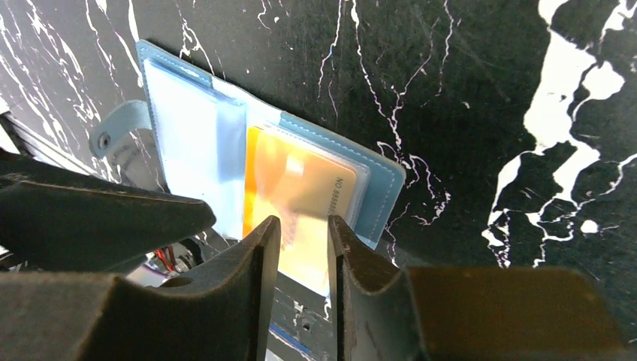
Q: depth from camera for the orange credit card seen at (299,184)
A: approx. 15.0 cm
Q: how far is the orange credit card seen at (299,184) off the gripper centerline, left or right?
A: left 0.1 cm
